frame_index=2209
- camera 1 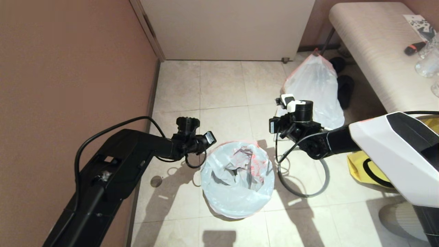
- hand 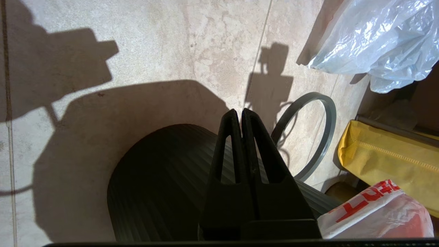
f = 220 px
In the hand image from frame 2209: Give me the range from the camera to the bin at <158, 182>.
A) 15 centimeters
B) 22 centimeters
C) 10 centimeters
B
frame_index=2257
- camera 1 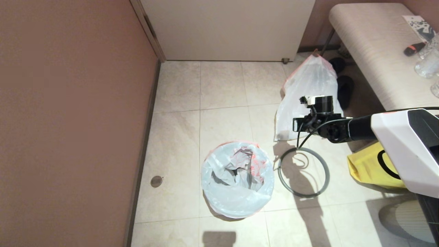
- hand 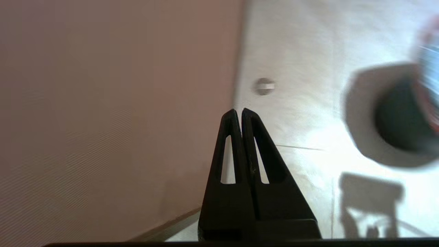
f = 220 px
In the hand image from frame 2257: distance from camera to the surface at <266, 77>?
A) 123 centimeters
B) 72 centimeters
B
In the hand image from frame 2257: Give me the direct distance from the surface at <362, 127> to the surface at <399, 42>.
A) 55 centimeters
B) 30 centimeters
B
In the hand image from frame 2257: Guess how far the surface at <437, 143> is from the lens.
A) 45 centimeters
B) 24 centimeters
A
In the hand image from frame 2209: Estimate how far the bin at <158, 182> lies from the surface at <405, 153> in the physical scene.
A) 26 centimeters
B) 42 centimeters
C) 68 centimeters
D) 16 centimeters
C
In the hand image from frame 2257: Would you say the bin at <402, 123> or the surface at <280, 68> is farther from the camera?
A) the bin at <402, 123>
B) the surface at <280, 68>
B
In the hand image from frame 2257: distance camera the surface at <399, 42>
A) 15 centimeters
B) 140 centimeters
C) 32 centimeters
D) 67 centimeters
D
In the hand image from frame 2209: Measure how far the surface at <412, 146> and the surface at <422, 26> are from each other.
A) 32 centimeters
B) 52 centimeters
A
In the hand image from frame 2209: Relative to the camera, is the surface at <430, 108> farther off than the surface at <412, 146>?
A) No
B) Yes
B
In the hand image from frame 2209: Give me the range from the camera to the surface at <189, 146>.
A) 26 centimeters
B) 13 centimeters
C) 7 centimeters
A
